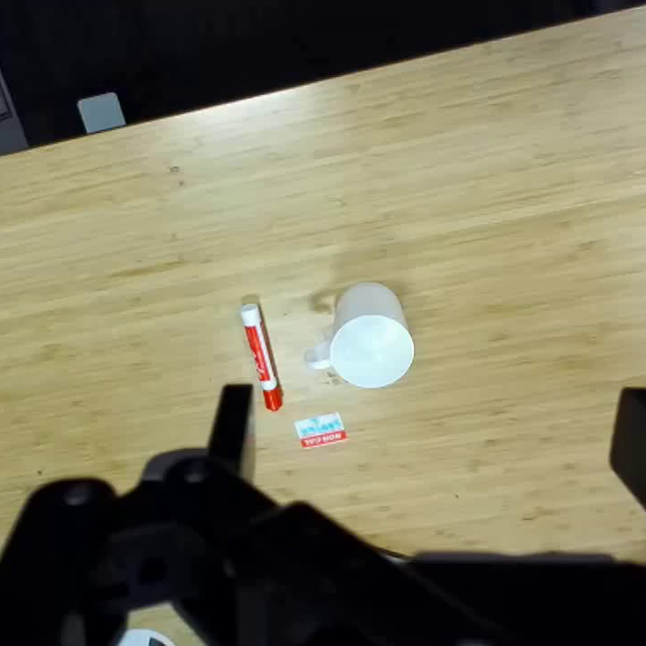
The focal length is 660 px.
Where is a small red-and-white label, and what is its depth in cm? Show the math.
Position in the image: (322, 430)
Opposite edges: (298, 435), (343, 426)
Apparent size = √((343 - 298)² + (435 - 426)²) = 46 px
Physical size ≈ 5.2 cm
Depth = focal length · physical size / apparent size = 660 · 5.2 / 46 = 74.6 cm
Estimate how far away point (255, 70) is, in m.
1.257
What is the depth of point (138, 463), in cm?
75.4
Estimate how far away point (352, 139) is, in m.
0.570
